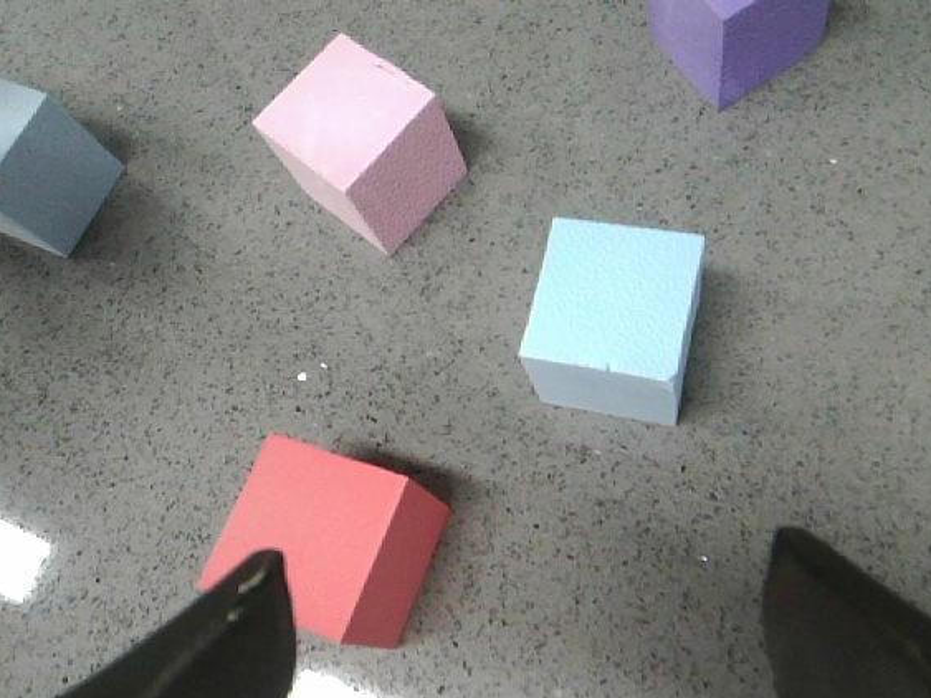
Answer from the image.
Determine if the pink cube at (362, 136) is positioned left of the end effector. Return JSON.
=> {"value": true}
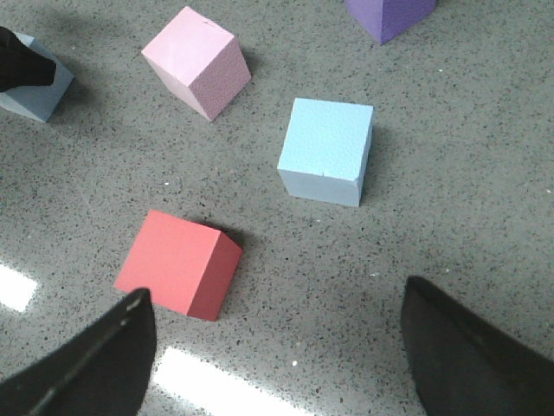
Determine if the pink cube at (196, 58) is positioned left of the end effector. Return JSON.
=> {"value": true}
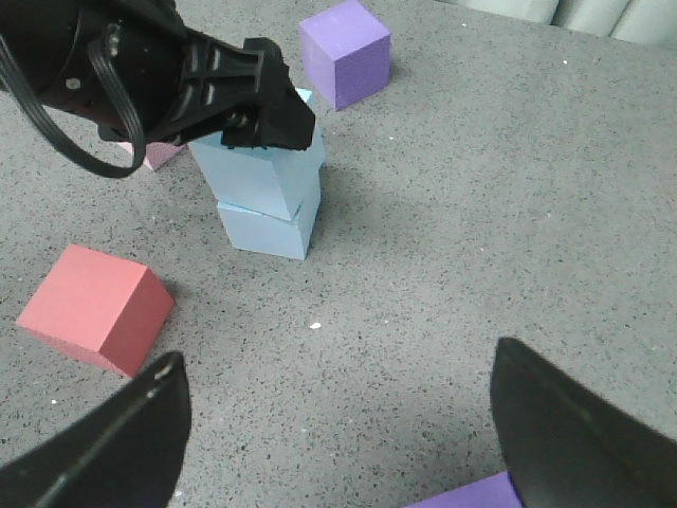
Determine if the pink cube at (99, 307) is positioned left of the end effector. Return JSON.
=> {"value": true}
